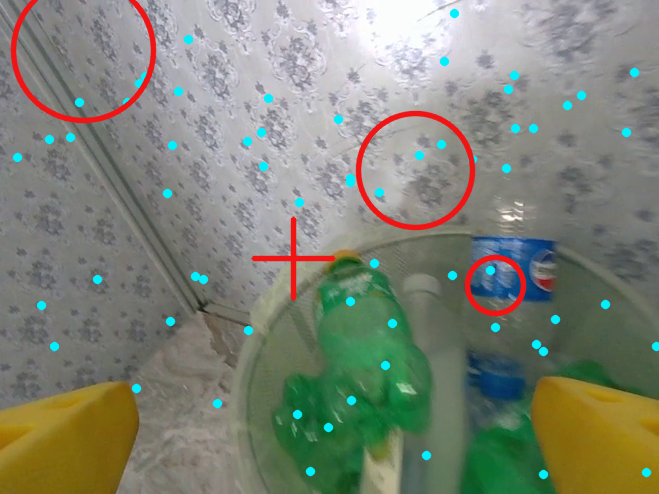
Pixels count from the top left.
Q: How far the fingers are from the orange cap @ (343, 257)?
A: 24 cm
